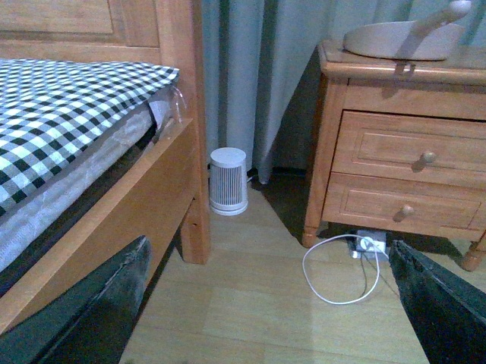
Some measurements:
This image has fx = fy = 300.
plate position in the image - no plate in view
can see the checked mattress cover - true
